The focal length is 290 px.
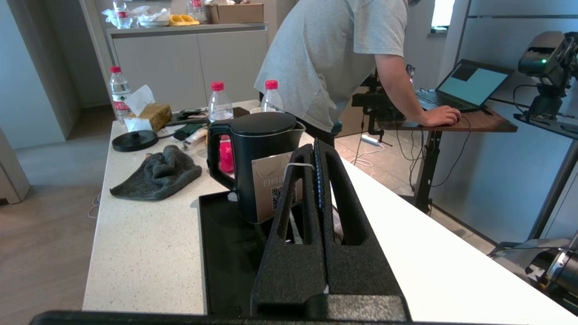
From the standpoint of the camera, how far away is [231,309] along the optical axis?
1.334 ft

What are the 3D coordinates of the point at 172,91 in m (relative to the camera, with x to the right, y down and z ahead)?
(-0.852, -0.518, 2.110)

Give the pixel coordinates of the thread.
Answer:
(298, 164)

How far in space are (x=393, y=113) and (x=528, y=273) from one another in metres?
0.81

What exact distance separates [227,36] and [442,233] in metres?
2.06

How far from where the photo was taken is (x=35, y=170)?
2773mm

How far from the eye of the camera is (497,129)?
41.63 inches

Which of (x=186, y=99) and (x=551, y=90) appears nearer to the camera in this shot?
(x=551, y=90)

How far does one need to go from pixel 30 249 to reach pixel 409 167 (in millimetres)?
2619

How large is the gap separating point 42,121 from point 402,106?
3.70m

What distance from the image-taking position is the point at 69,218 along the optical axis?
6.653 feet

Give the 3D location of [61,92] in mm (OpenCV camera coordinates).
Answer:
(-2749, -846, 3467)

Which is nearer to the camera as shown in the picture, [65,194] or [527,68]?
[527,68]

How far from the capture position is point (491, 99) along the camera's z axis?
1.24 meters

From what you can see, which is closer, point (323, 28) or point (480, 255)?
point (480, 255)

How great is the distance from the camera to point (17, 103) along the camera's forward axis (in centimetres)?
295.1

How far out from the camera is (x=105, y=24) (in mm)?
2027

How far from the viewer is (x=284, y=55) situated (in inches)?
43.76
